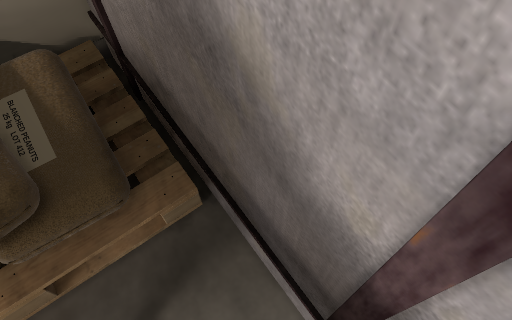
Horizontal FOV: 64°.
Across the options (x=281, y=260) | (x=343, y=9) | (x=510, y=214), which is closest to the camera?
(x=510, y=214)

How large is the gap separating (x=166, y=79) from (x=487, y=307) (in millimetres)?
864

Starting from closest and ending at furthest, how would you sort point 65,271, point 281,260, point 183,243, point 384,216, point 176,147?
point 384,216
point 281,260
point 65,271
point 183,243
point 176,147

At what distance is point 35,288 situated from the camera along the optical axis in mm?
1163

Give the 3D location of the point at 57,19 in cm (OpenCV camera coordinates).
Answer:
(-73.4, -52.0, 150.7)

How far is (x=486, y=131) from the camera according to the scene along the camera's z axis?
0.842 ft

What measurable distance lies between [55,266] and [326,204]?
37.90 inches

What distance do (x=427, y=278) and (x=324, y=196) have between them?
0.188 metres

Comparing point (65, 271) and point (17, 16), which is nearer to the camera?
point (65, 271)

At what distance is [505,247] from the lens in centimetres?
27.3

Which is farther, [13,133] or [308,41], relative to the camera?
[13,133]

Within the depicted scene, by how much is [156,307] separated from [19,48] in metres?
1.061

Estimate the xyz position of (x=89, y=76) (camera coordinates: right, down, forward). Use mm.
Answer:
(-636, -319, 1557)

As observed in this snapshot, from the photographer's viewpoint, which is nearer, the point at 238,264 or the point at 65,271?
the point at 65,271

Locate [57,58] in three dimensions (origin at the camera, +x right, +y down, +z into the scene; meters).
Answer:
(-0.686, -0.351, 1.408)

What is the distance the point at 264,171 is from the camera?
0.733 metres

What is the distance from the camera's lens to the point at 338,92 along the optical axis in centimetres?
37.9

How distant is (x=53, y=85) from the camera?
1.309 m

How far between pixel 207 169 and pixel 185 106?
9.71 inches

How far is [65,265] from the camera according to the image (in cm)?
119.3

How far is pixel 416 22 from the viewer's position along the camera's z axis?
0.256 m

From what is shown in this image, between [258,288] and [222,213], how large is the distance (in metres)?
0.282

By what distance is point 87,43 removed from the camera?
160.8cm
